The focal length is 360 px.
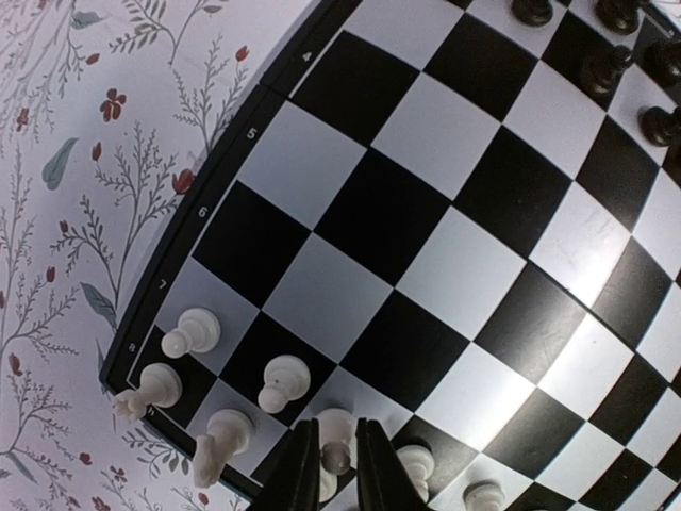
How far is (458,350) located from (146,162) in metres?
0.14

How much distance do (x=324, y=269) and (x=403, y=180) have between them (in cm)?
3.8

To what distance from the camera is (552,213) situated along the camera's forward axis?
0.10 m

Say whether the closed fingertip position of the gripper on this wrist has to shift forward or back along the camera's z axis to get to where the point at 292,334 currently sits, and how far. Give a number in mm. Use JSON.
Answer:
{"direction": "forward", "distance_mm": 24}

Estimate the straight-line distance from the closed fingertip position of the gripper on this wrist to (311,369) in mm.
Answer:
28

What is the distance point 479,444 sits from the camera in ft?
0.36

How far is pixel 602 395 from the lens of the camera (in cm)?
10.5

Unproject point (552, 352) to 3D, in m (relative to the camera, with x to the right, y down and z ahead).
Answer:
(0.074, 0.035, 0.107)

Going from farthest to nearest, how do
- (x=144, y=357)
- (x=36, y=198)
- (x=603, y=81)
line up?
(x=36, y=198), (x=144, y=357), (x=603, y=81)

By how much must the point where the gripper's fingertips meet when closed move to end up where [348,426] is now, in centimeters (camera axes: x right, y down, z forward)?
(0.3, 0.5, 1.4)

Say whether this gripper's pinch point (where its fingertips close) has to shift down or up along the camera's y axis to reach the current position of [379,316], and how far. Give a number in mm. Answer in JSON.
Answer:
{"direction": "up", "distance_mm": 31}

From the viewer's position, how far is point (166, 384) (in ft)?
0.39

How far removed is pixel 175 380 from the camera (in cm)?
12.0

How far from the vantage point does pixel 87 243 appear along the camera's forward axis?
0.14 metres

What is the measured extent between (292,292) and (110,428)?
13.6cm

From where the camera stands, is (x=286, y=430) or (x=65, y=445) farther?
(x=65, y=445)

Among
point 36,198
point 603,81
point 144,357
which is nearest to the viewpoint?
point 603,81

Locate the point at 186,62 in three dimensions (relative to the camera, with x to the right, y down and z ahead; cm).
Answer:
(-6.6, -8.2, 13.5)

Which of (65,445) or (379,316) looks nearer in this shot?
(379,316)

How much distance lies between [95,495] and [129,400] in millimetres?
146

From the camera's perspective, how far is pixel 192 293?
12.1cm

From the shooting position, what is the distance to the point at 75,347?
14.9 cm

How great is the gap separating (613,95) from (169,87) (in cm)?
17.9

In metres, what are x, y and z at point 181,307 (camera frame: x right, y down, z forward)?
(-0.056, 0.020, 0.122)

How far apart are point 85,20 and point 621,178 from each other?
26.7 cm

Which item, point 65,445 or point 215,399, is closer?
point 215,399

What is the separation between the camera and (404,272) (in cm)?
11.2
